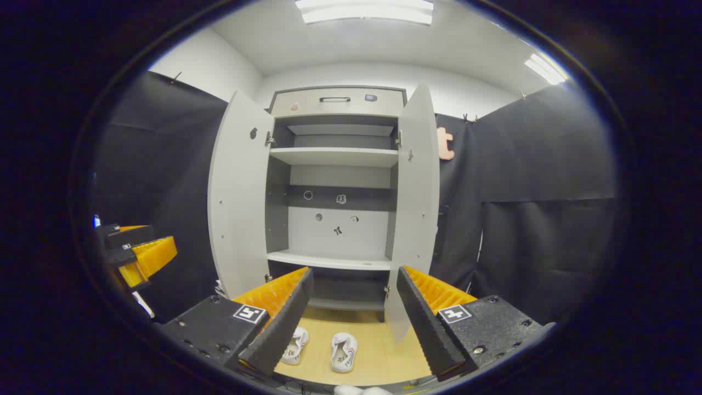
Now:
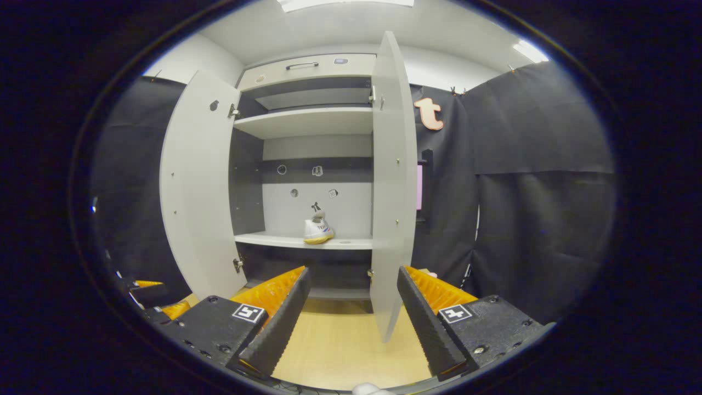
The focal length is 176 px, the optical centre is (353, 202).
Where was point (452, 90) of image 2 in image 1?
[464, 117]
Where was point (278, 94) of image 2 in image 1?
[310, 124]
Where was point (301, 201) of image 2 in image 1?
[325, 224]
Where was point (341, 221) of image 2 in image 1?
[361, 244]
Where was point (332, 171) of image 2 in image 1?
[354, 200]
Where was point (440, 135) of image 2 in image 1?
[450, 165]
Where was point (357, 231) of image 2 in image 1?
[375, 253]
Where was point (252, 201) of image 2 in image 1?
[279, 222]
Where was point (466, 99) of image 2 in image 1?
[477, 127]
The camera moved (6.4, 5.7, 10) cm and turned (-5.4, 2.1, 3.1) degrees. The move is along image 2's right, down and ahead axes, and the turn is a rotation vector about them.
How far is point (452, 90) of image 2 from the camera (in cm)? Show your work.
Match in image 1: (464, 117)
Lens distortion: too large to triangulate
Depth by eye ≈ 97.2 cm
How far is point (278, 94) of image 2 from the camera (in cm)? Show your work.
Match in image 1: (310, 124)
Lens distortion: too large to triangulate
Depth by eye ≈ 52.3 cm
